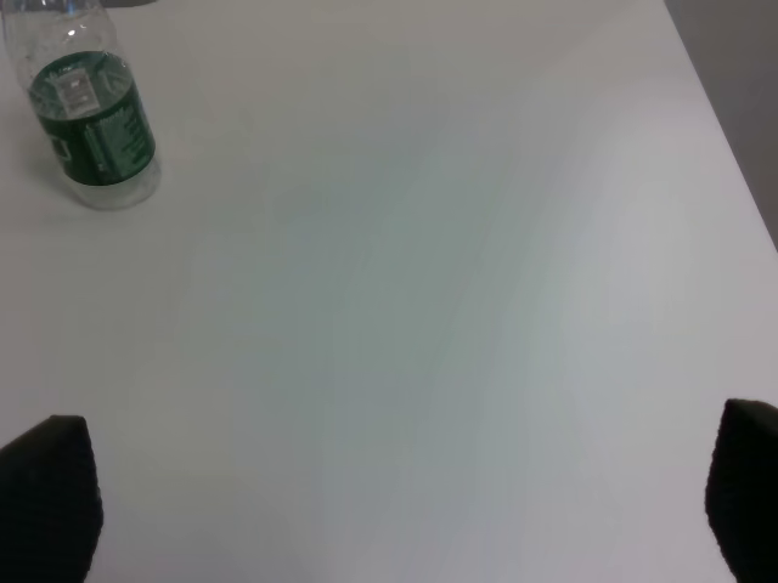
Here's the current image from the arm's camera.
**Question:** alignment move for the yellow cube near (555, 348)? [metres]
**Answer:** I can't spot any yellow cube.

